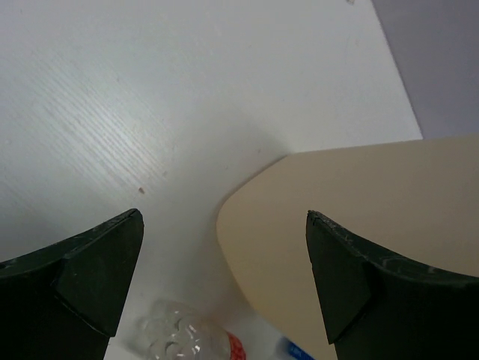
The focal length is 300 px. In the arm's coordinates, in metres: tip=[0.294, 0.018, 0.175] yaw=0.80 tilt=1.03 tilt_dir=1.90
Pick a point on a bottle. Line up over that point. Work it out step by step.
Bottle: pixel (178, 334)
Spot straight below the gripper: (126, 198)
Offset right in the picture ≈ 0.032 m
Offset up in the picture ≈ -0.122 m
Picture right, in the arm's axes = (cos(yaw), sin(yaw)) = (cos(0.80), sin(0.80)) = (0.697, 0.717)
Picture up, in the arm's axes = (-sin(yaw), cos(yaw)) = (-0.717, 0.697)
Move = offset right × picture right + offset up × picture up = 0.032 × (0.697, 0.717) + (-0.122) × (-0.717, 0.697) = (0.110, -0.062) m
Goal = tip + move = (0.294, 0.018) + (0.110, -0.062) = (0.404, -0.044) m
Distance to move = √(0.110² + (-0.062)²) = 0.126 m
Lined up to begin with (within 0.02 m)? 0.126 ≥ 0.02, so no
